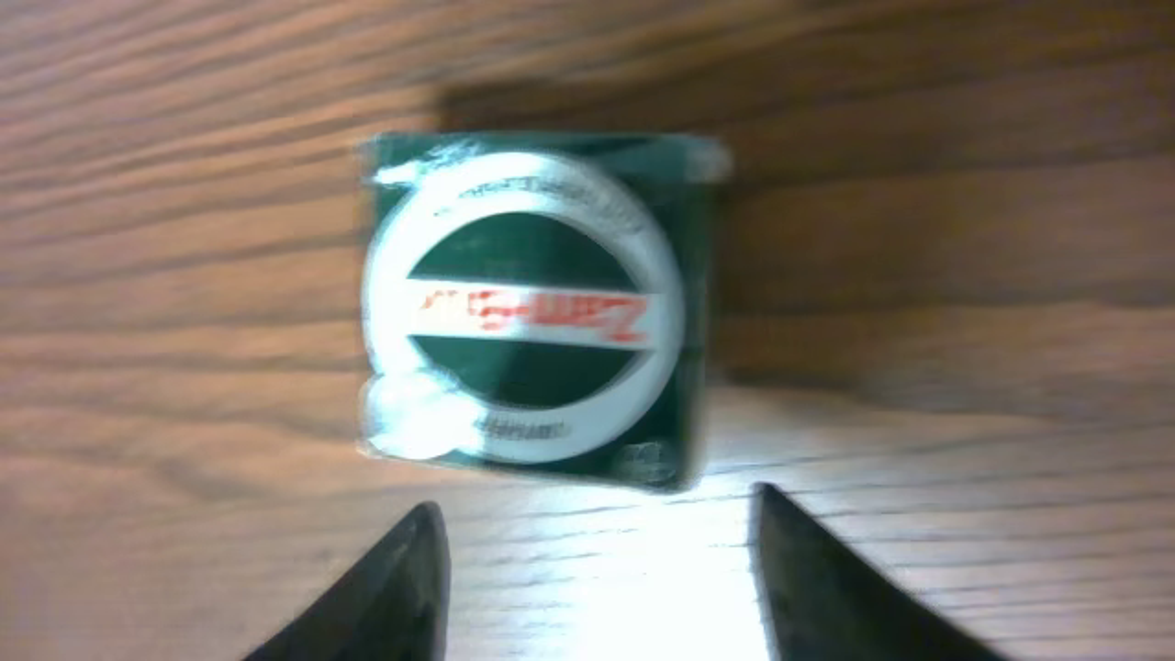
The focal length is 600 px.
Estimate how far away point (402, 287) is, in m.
0.108
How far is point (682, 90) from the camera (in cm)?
11.8
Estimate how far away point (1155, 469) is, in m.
0.107
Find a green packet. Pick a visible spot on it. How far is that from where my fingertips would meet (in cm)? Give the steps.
Where the fingertips would meet: pixel (580, 547), depth ≈ 9.5 cm
Green packet: pixel (537, 274), depth ≈ 10.2 cm
Forward = object depth − fingertip depth = 10.2 − 9.5 = 0.7 cm
Right of the fingertips ≈ -0.7 cm
Down from the fingertips ≈ -4.4 cm
Total distance = √(forward² + right² + down²) = √(0.7² + (-0.7)² + (-4.4)²) = 4.5 cm
